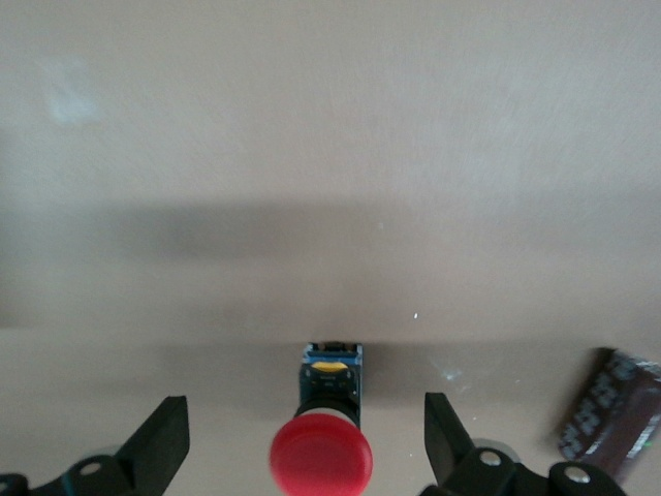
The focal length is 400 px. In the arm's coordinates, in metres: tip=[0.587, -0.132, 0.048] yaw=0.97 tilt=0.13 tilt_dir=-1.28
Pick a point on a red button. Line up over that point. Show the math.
Red button: at (321, 461)
Spot straight below the gripper: (308, 403)
Gap right in the image ≈ 0.008 m
Gap up in the image ≈ -0.008 m
Image right, in the arm's axes = (cos(yaw), sin(yaw)) = (cos(0.97), sin(0.97)) = (0.565, 0.825)
Image up, in the arm's axes = (-sin(yaw), cos(yaw)) = (-0.825, 0.565)
Move = gap right · image right + gap up · image up = 0.008 · (0.565, 0.825) + (-0.008) · (-0.825, 0.565) = (0.011, 0.002) m
New position = tip + move = (0.587, -0.132) + (0.011, 0.002) = (0.598, -0.130) m
Length of the move = √(0.011² + 0.002²) = 0.011 m
Lined up already (within 0.02 m)? 0.011 < 0.02, so yes
